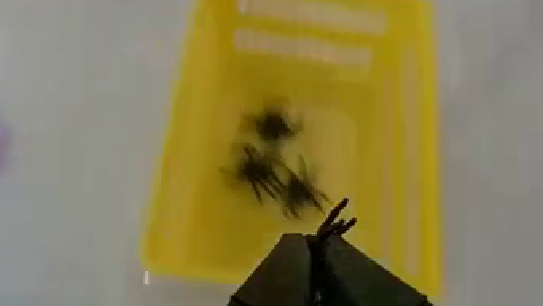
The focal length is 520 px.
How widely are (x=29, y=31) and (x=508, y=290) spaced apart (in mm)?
289

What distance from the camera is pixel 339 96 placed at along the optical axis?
286 mm

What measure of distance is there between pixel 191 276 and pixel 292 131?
0.11 metres

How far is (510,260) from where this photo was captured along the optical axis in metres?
0.26

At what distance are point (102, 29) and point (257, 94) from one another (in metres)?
0.10

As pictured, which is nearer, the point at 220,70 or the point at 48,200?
the point at 48,200

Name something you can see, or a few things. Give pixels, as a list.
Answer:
- black spider (335, 217)

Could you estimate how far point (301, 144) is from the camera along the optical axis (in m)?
0.27

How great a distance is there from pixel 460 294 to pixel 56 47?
9.79 inches

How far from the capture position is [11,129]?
26.0 centimetres

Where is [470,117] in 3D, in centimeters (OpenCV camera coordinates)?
(11.3, -2.0, 29.5)

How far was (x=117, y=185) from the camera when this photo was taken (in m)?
0.25

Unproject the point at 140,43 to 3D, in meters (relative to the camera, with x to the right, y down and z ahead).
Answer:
(-0.074, -0.061, 0.292)

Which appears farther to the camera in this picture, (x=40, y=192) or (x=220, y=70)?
(x=220, y=70)

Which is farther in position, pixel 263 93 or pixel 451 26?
pixel 451 26

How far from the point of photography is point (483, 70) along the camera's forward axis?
31.1 cm

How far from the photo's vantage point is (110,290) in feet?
0.76

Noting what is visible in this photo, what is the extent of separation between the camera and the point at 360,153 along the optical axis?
0.890 ft
